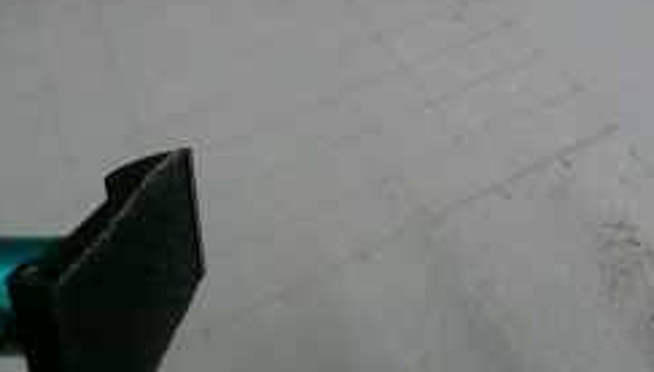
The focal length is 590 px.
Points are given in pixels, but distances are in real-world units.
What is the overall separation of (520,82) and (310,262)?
9.8cm

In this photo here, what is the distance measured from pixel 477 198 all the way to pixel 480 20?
0.270ft

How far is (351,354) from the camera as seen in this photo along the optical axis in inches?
6.12

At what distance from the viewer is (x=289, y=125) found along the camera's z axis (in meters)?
0.201

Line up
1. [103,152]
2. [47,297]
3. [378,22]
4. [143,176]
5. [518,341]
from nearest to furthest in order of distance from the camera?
[47,297]
[143,176]
[518,341]
[103,152]
[378,22]

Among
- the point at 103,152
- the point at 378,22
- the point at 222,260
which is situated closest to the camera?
the point at 222,260

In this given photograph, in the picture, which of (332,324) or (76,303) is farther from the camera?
(332,324)

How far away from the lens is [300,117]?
0.666ft

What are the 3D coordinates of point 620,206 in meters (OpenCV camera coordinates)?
(0.088, 0.006, 0.170)

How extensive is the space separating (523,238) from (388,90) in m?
0.071

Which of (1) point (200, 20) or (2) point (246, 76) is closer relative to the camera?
(2) point (246, 76)

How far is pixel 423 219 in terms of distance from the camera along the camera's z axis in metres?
0.175

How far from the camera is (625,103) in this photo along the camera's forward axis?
19.1cm

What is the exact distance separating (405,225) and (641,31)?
0.122 meters

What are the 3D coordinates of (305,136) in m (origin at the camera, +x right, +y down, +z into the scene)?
(-0.007, -0.017, 0.198)

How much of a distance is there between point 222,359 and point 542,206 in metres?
0.102

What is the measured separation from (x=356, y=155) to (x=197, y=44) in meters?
0.084

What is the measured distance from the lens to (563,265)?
0.531 feet

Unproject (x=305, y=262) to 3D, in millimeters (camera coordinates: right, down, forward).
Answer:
(-6, 22, 172)

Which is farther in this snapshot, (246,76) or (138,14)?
(138,14)

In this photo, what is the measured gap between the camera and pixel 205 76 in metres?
0.219

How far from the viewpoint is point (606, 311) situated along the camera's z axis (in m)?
0.153

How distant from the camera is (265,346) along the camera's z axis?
0.523 ft
